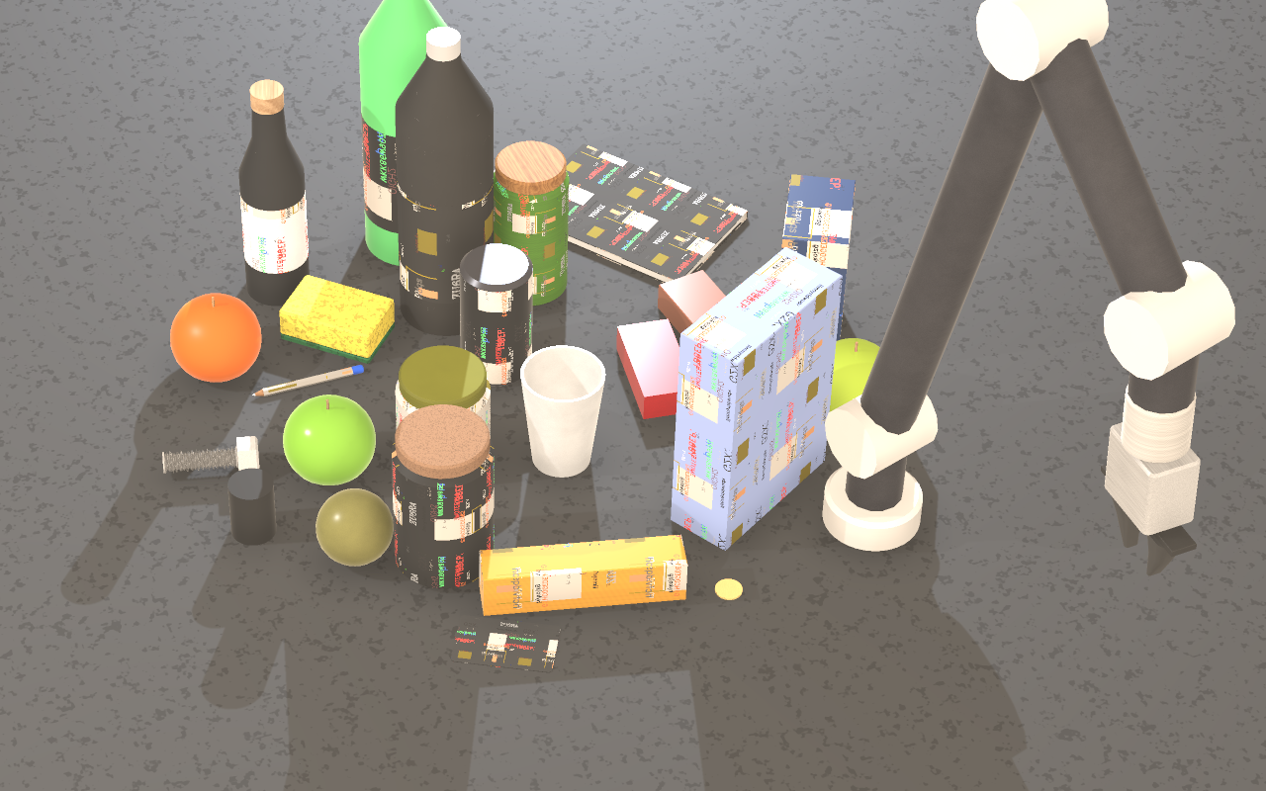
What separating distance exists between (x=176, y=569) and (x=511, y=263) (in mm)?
410

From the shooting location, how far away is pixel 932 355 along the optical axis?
260.6 cm

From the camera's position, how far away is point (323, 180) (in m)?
3.128

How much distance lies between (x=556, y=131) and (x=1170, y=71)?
650 millimetres

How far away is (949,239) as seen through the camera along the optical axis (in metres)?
2.491

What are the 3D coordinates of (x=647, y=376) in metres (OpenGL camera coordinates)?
(0.013, 0.018, -2.888)

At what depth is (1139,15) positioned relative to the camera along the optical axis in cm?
337.7

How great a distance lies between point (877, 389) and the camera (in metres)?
2.656

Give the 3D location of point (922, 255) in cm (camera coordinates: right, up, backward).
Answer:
(23.1, 11.2, -252.9)

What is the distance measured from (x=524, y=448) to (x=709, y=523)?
0.201m

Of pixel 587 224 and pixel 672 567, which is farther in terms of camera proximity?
pixel 587 224

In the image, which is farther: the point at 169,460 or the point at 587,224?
the point at 587,224

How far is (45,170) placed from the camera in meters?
3.127

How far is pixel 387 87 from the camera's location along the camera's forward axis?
9.498ft

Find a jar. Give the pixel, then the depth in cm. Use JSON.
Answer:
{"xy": [534, 212], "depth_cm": 291.3}

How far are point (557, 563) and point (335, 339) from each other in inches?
14.67

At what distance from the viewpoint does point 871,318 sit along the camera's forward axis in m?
2.998

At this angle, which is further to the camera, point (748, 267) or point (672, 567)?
point (748, 267)

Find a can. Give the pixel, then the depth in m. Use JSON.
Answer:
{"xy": [497, 309], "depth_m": 2.845}
